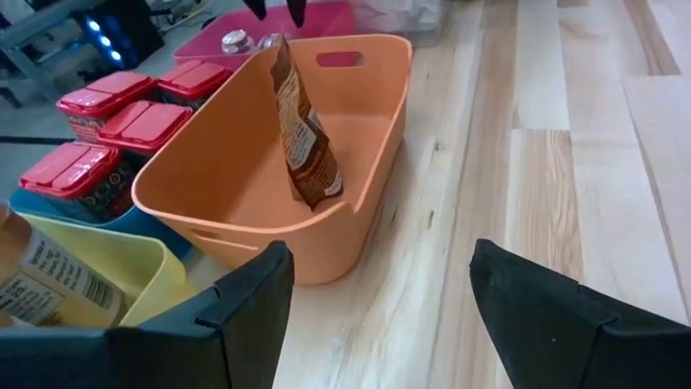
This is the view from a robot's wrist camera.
The dark brown packet lies to the gripper's left.
Straight-line range from the fingertips to the orange tray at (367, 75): 0.240 m.
The distance from the camera to the dark brown packet is 0.250 m.
